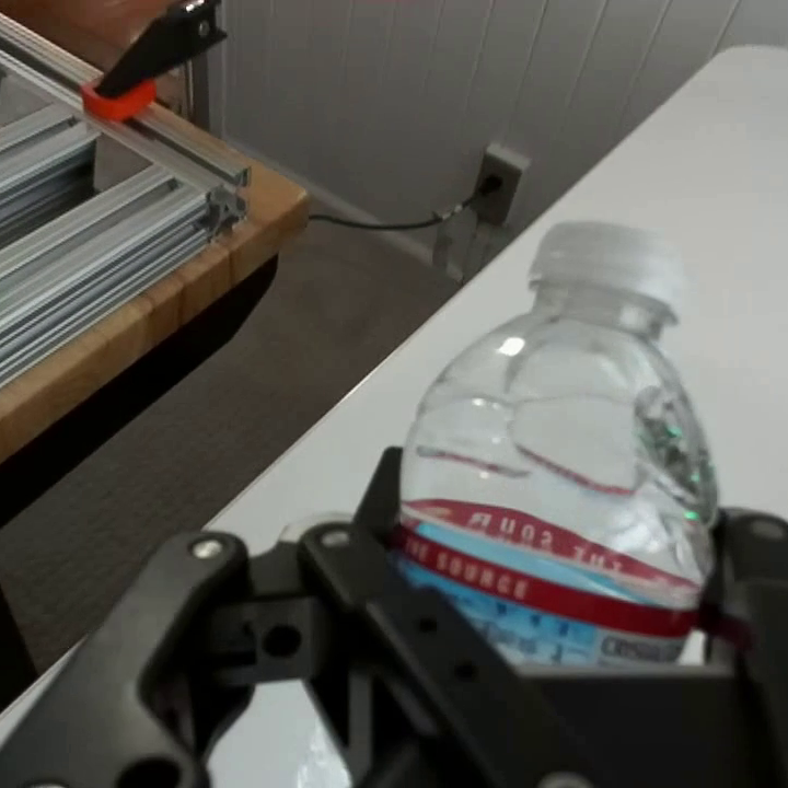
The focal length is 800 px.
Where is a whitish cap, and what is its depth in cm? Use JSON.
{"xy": [611, 259], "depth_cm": 13.5}
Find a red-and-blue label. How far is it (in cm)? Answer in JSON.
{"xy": [542, 575], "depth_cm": 12.1}
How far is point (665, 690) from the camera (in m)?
0.093
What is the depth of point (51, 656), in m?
1.080
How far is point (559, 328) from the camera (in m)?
0.140
